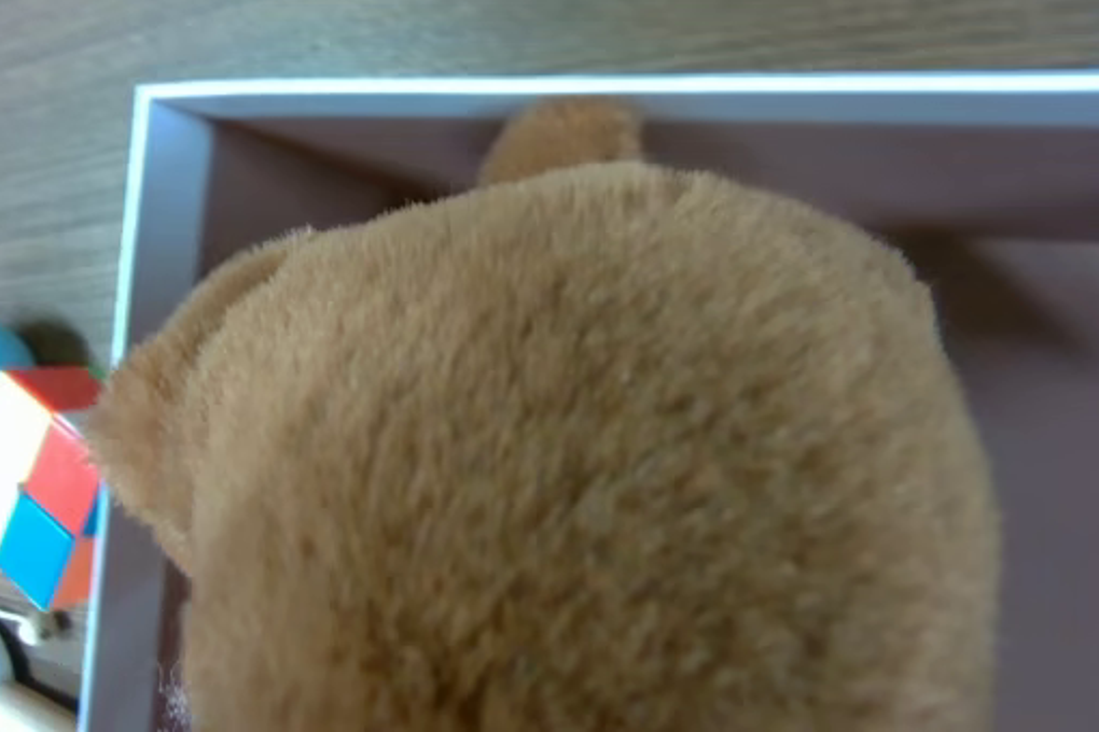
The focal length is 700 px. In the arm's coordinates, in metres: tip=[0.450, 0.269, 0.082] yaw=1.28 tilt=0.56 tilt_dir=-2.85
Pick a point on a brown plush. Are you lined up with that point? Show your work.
Brown plush: at (533, 440)
Where the gripper would land: (644, 490)
Gap right in the picture ≈ 0.014 m (measured parallel to the ground, though from here the point appears left of the landing spot)
Gap up in the picture ≈ 0.026 m
Picture right, in the arm's axes = (cos(yaw), sin(yaw)) = (cos(1.28), sin(1.28)) = (0.287, 0.958)
Picture up, in the arm's axes = (-sin(yaw), cos(yaw)) = (-0.958, 0.287)
Move = gap right × picture right + gap up × picture up = 0.014 × (0.287, 0.958) + 0.026 × (-0.958, 0.287) = (-0.021, 0.021) m
Goal = tip + move = (0.450, 0.269) + (-0.021, 0.021) = (0.429, 0.290) m
Length of the move = √((-0.021)² + 0.021²) = 0.030 m
Lined up (within 0.02 m)? 0.030 ≥ 0.02, so no
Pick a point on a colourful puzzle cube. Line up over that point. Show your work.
Colourful puzzle cube: at (26, 487)
Where the gripper would land: (644, 490)
Gap right in the picture ≈ -0.157 m
Gap up in the picture ≈ -0.002 m
Picture right, in the arm's axes = (cos(yaw), sin(yaw)) = (cos(1.28), sin(1.28)) = (0.287, 0.958)
Picture up, in the arm's axes = (-sin(yaw), cos(yaw)) = (-0.958, 0.287)
Move = gap right × picture right + gap up × picture up = -0.157 × (0.287, 0.958) + (-0.002) × (-0.958, 0.287) = (-0.043, -0.151) m
Goal = tip + move = (0.450, 0.269) + (-0.043, -0.151) = (0.407, 0.118) m
Length of the move = √((-0.043)² + (-0.151)²) = 0.157 m
Lined up before the move (within 0.02 m)? 0.157 ≥ 0.02, so no
